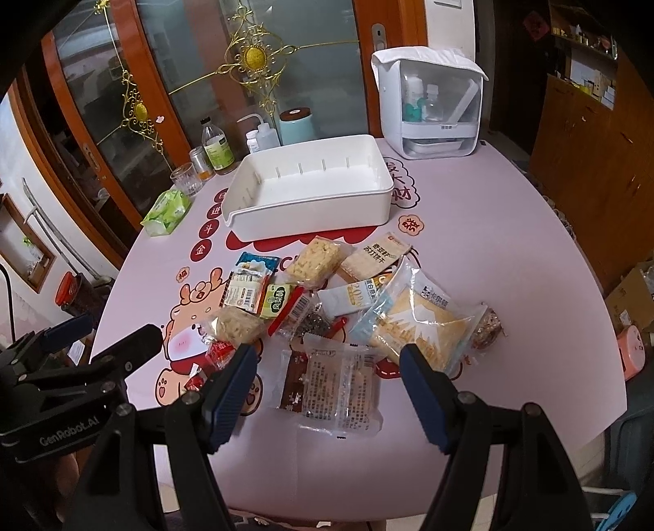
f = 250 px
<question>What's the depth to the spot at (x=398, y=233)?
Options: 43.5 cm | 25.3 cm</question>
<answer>43.5 cm</answer>
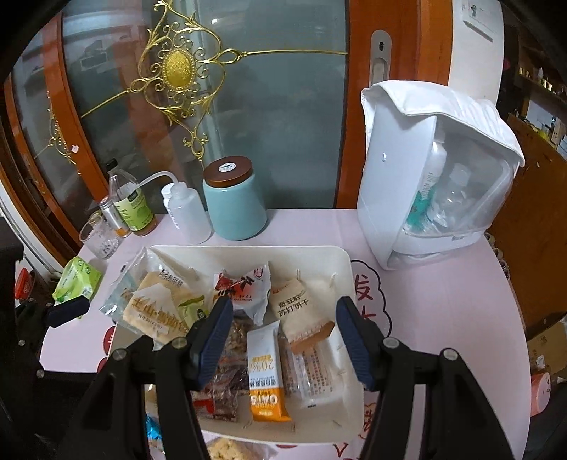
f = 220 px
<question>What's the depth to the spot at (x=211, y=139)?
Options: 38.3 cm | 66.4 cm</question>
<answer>38.3 cm</answer>
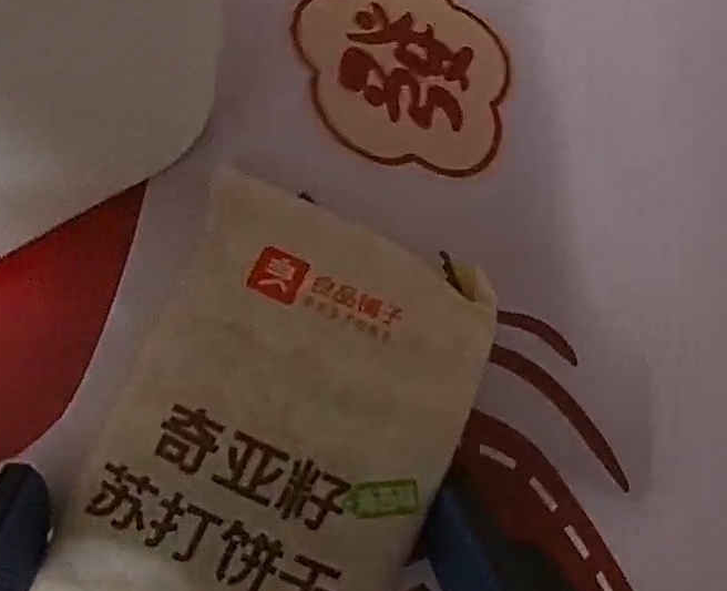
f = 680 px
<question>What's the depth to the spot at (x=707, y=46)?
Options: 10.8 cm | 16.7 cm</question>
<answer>16.7 cm</answer>
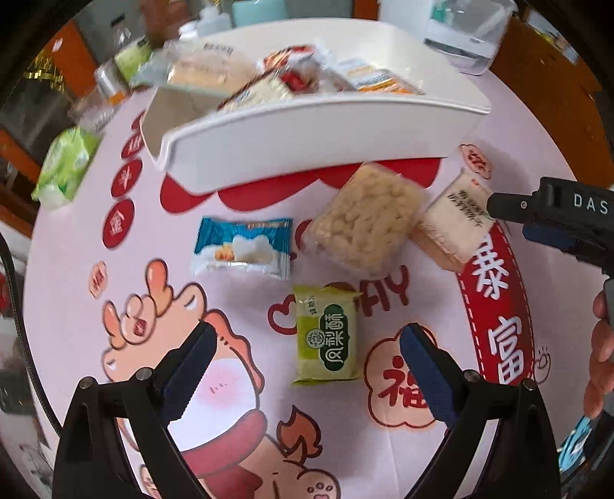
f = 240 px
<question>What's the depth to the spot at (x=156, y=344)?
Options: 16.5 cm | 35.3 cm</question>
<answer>16.5 cm</answer>
